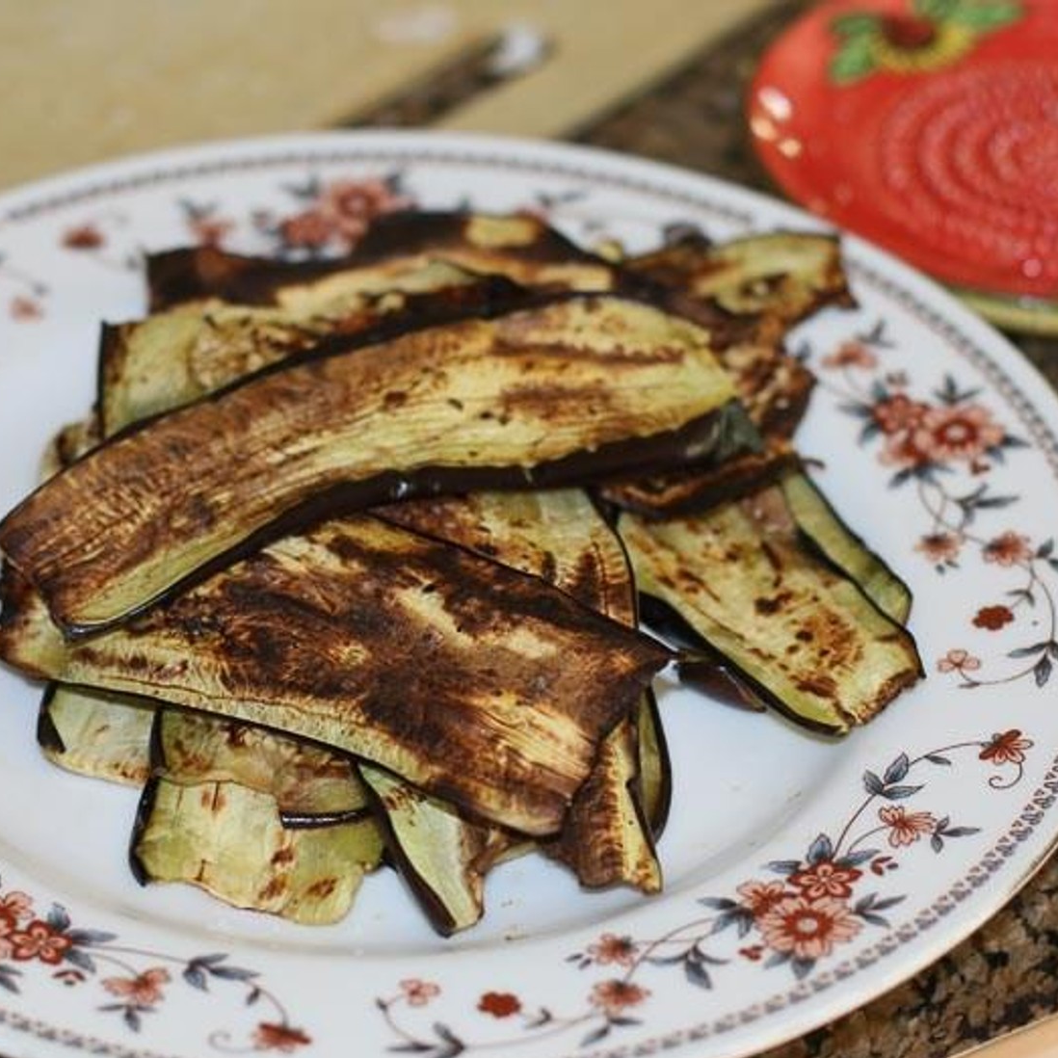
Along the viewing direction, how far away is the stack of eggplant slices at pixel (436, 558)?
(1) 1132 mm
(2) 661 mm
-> (2) 661 mm
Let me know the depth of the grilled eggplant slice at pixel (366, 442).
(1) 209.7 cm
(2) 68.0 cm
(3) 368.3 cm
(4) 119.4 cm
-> (2) 68.0 cm
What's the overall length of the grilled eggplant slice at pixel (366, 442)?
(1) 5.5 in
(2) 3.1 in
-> (1) 5.5 in
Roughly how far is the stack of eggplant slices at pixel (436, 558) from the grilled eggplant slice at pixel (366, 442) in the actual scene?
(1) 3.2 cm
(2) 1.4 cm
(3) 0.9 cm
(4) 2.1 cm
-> (1) 3.2 cm
